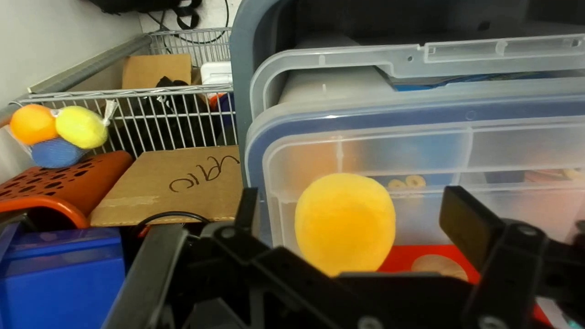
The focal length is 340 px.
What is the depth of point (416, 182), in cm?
24.2
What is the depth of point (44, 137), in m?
0.61
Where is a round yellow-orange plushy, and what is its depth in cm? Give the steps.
Position in the image: (33, 128)
Opposite edges: (27, 105), (38, 142)
Apparent size = √((38 − 27)² + (142 − 105)²) = 39 px
Physical size ≈ 6.7 cm
Distance = focal length × physical size / apparent size = 340 × 6.7 / 39 = 58.4 cm
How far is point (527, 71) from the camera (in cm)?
25.8
